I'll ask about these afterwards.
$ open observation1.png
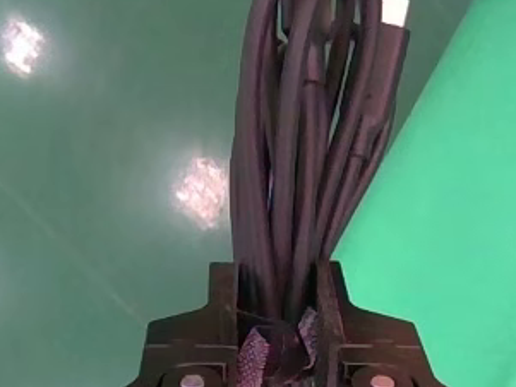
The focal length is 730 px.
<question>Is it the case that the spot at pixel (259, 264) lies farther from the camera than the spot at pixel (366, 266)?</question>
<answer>no</answer>
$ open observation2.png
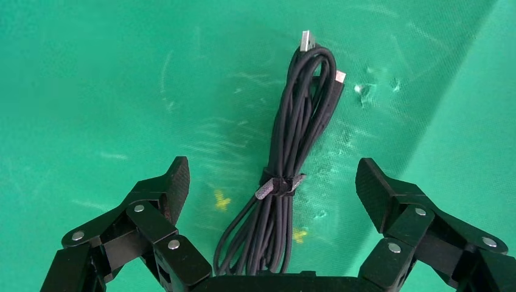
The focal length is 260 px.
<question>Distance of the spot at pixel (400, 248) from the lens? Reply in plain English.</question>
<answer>It's roughly 3.3 inches from the lens.</answer>
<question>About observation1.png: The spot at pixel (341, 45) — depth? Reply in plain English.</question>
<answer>The spot at pixel (341, 45) sits about 6.3 inches away.</answer>
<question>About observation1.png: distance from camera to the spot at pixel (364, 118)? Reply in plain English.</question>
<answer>6.2 inches.</answer>
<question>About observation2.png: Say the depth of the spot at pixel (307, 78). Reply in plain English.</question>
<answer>Somewhere near 6.7 inches.</answer>
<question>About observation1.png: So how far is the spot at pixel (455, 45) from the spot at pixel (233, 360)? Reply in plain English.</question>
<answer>~6.9 inches</answer>
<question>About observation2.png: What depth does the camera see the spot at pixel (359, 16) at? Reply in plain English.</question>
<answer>The spot at pixel (359, 16) sits about 7.5 inches away.</answer>
